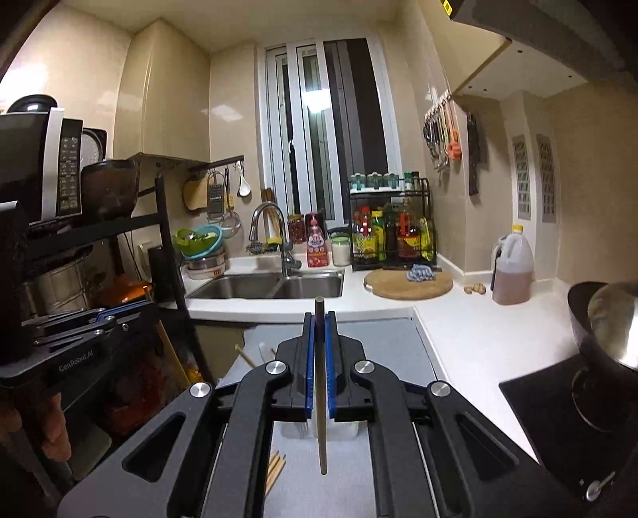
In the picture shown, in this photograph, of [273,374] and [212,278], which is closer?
[273,374]

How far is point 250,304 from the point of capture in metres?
0.86

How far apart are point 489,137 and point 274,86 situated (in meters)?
1.25

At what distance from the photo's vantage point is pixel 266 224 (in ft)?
4.43

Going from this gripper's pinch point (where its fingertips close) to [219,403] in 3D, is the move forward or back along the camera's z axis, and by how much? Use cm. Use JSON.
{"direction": "back", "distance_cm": 6.5}

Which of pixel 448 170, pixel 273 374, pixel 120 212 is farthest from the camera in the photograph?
pixel 448 170

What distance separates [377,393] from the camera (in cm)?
6.4

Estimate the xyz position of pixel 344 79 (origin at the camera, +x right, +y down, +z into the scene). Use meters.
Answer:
(0.152, -1.058, 1.140)

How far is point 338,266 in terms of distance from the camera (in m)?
1.24

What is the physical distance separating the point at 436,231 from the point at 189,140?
1.33 m

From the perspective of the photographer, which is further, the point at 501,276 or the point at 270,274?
the point at 270,274

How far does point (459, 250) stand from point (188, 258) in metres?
1.27

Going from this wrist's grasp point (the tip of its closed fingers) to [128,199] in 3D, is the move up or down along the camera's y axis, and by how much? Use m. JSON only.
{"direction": "up", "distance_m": 0.231}

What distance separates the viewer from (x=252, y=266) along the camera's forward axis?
1.37m

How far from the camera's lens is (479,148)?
0.64 metres

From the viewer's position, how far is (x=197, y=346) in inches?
33.95

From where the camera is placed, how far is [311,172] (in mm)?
1329

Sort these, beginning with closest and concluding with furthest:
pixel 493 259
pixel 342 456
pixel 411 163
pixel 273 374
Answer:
pixel 273 374 → pixel 342 456 → pixel 493 259 → pixel 411 163

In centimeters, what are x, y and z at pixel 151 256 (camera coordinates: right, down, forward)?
(-72.2, -1.7, 88.2)

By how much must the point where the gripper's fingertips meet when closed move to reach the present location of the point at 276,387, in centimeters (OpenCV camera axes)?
(-1.5, 0.5, -5.8)

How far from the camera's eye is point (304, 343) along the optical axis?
0.09m

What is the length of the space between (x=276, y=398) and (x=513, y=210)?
3.209 ft

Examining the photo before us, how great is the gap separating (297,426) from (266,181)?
125.8 cm

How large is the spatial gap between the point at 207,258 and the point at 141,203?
1.540ft

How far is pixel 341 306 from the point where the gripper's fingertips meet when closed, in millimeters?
668

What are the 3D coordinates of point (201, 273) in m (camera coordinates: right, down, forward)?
(-0.629, 0.068, 1.209)

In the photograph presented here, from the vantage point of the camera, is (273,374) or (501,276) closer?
(273,374)
